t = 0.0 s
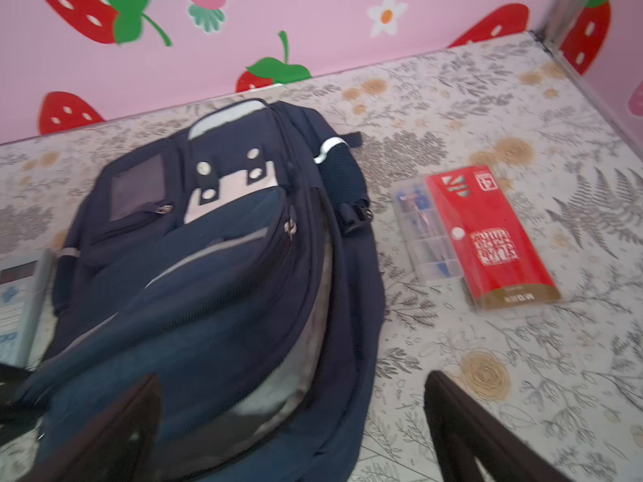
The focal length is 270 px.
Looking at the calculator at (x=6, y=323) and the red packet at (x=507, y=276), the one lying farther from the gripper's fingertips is the calculator.
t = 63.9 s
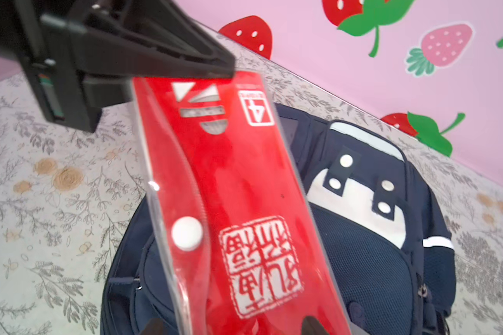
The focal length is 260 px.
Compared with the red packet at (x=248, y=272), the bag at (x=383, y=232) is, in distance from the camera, farther.
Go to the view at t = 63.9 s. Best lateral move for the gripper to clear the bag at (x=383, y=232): left.
